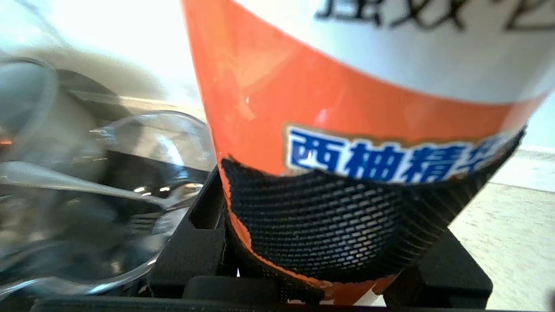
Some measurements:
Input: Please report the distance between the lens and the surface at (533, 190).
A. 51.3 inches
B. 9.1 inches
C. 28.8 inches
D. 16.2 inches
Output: B.
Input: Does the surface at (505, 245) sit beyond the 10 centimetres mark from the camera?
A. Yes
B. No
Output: A.
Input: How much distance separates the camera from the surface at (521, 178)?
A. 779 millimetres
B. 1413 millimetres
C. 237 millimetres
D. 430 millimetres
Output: C.
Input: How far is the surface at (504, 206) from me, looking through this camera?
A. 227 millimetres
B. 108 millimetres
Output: A.
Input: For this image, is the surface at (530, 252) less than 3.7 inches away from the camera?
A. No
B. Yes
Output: A.
